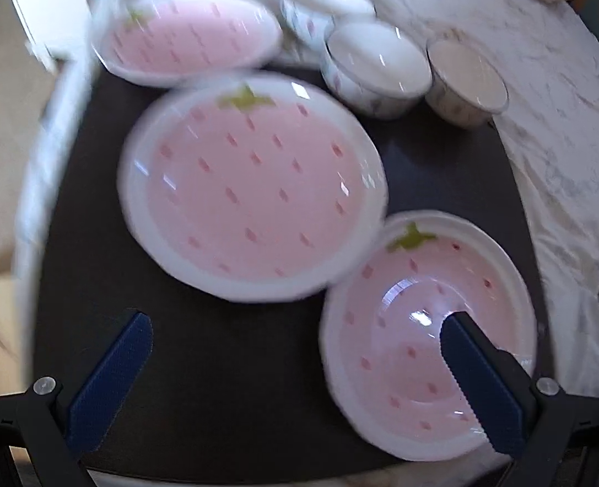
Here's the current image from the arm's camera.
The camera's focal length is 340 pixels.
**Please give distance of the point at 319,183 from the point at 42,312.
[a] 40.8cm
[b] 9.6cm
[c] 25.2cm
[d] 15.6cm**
c

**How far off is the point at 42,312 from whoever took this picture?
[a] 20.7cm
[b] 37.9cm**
a

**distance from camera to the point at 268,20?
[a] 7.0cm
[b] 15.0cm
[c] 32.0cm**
c

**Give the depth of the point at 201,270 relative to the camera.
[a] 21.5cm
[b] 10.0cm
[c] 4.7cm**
a

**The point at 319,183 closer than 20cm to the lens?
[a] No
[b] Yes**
a

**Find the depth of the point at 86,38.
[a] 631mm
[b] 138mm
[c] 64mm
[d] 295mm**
d

